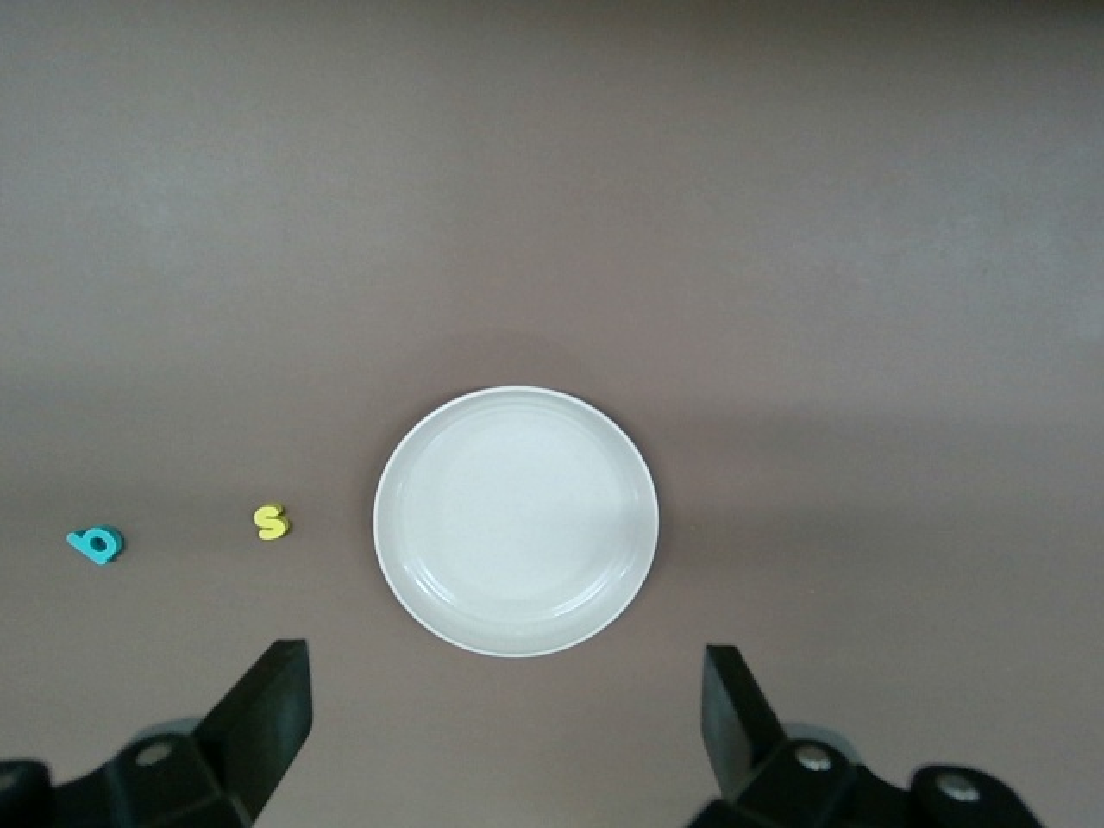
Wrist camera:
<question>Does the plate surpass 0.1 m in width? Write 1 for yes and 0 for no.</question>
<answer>1</answer>
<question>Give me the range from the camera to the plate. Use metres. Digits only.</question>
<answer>0.483</answer>
